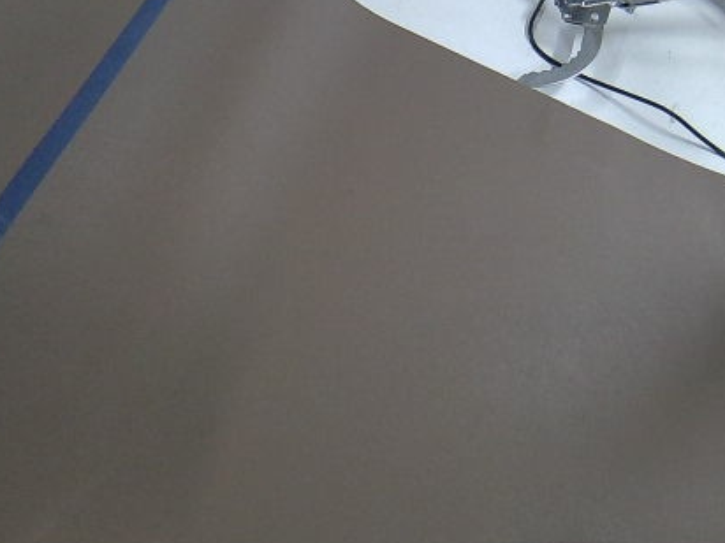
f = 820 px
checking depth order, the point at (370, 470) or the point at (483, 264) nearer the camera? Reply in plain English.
Pretty sure it's the point at (370, 470).
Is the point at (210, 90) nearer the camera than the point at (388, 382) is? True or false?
False
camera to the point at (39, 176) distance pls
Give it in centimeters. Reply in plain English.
Somewhere near 33.7 cm.
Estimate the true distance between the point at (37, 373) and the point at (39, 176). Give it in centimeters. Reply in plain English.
8.7 cm or so.
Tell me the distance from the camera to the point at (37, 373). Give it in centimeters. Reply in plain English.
It's roughly 29.4 cm from the lens.
